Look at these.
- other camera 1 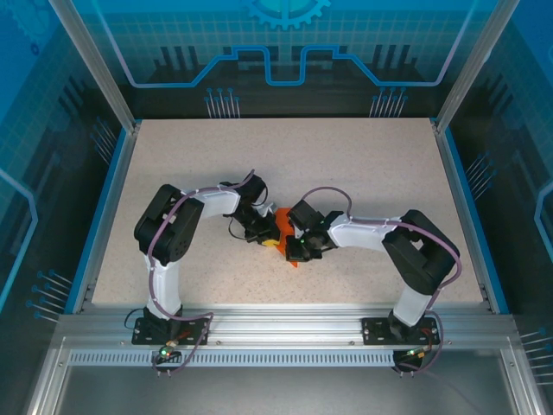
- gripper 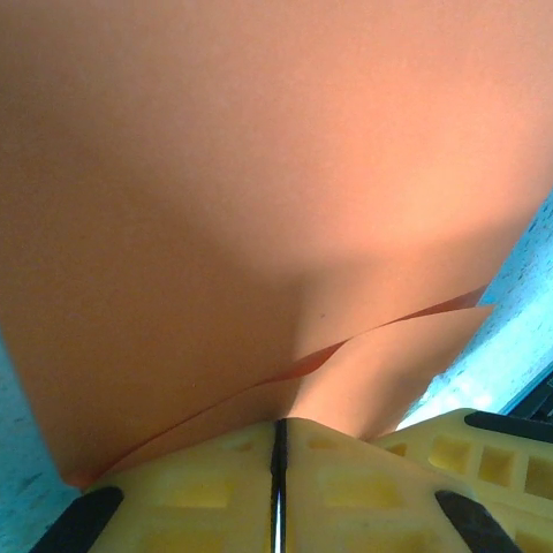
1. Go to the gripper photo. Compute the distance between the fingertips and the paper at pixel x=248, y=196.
0.059 meters
